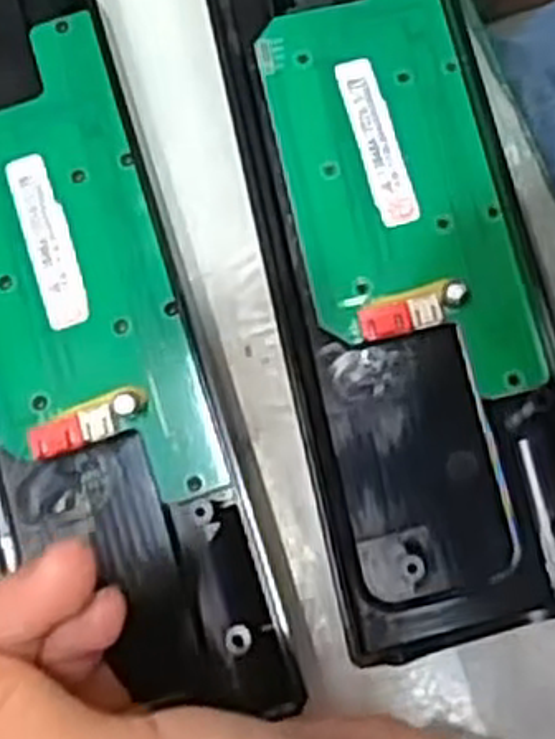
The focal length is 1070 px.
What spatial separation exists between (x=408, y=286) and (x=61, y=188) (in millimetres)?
98

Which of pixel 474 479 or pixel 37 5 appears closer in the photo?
pixel 474 479

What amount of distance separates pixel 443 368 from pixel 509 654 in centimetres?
7.2

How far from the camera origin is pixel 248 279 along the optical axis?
0.964ft

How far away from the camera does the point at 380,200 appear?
0.28 meters

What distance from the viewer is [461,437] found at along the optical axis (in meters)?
0.28

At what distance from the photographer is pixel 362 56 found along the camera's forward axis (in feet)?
0.95

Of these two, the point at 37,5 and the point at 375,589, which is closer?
the point at 375,589

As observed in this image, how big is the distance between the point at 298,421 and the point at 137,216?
0.229 ft

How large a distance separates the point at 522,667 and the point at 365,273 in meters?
0.11

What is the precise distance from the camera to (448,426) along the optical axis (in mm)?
280

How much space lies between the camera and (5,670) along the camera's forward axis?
0.682 ft

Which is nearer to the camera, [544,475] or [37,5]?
[544,475]

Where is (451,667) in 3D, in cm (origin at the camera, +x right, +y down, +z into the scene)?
(4.3, 7.3, 27.4)

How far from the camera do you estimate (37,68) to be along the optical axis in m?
0.30

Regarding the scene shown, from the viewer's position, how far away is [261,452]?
28.9 cm

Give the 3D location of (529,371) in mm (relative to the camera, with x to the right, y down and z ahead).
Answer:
(64, 1, 272)

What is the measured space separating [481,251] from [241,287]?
0.07 meters

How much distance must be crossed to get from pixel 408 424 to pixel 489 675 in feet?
0.21

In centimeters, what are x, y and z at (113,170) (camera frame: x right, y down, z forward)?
(-4.5, -5.5, 29.4)

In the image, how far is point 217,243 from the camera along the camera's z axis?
0.977 ft
